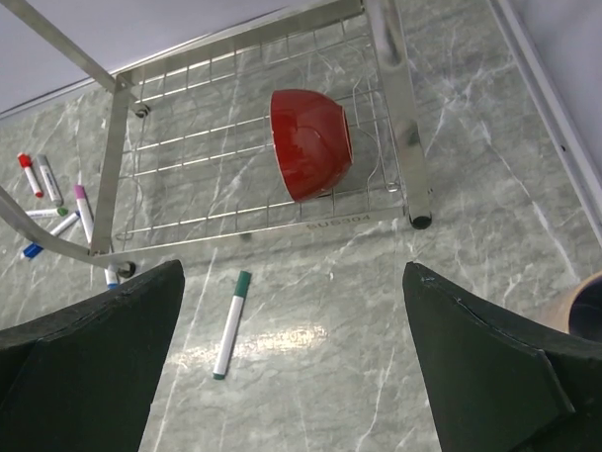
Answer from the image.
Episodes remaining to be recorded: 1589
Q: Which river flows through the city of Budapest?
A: The Danube flows through Budapest.
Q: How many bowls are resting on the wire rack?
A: One bowl.
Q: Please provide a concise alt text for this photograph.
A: A robot gripper's view of a metal wire rack holding a red bowl, with several markers scattered on a grey marbled surface.
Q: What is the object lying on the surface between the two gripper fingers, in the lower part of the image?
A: It is a marker pen with a white body and a dark green cap.
Q: Report the depth value at the red bowl at pixel column 312, row 141. [centimetres]
A: Approx. 34.5 cm
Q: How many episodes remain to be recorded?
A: 1589 episodes.
